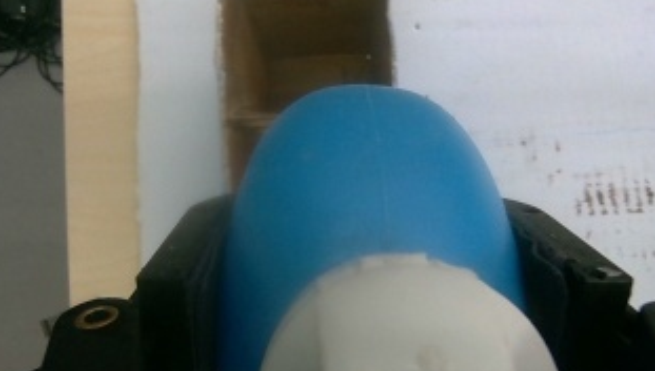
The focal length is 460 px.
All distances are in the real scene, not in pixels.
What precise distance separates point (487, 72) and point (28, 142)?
1.143 metres

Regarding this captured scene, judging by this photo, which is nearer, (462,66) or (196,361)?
(196,361)

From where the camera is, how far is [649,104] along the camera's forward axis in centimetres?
43.5

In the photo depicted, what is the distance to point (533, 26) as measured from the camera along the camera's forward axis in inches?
17.42

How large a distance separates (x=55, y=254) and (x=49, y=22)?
1.893ft

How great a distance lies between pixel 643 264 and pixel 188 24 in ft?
1.619

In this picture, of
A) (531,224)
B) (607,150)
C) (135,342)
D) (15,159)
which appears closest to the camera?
(135,342)

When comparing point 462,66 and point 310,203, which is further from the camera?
point 462,66

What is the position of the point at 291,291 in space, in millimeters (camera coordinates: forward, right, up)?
(71, -6, -17)

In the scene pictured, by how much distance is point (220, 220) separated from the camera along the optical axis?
0.092 meters

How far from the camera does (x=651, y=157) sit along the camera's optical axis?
431mm

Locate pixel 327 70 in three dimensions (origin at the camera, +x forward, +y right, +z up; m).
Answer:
(0.441, 0.000, 0.110)

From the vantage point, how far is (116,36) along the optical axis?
47.0 cm

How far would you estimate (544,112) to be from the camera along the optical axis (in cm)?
43.7

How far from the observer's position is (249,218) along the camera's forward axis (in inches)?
3.24

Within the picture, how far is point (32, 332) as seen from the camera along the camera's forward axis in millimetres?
1105

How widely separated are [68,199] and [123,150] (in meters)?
0.078

